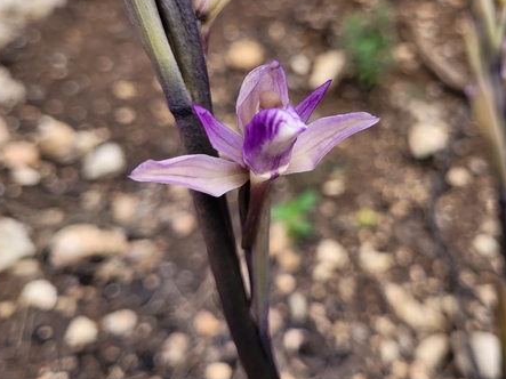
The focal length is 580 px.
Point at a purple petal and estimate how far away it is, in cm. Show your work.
Pixel: (193, 174)
Edges: (130, 172), (248, 177)
Apparent span = √((248 - 130)² + (177 - 172)²) = 118 px
Actual span ≈ 2.1 cm
Depth = focal length · actual span / apparent span = 580 · 2.1 / 118 = 10.3 cm
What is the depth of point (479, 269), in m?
0.22
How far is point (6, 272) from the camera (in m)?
0.20
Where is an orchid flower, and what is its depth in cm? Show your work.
Pixel: (258, 161)
Edges: (265, 346), (283, 72)
Apparent span = √((283 - 265)² + (346 - 72)²) = 275 px
Actual span ≈ 5.0 cm
Depth = focal length · actual span / apparent span = 580 · 5.0 / 275 = 10.5 cm
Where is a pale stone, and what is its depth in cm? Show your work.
Pixel: (85, 244)
Edges: (49, 249), (126, 240)
Apparent span = √((126 - 49)² + (249 - 240)²) = 78 px
Actual span ≈ 2.8 cm
Depth = focal length · actual span / apparent span = 580 · 2.8 / 78 = 20.8 cm
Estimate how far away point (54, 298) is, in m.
0.20
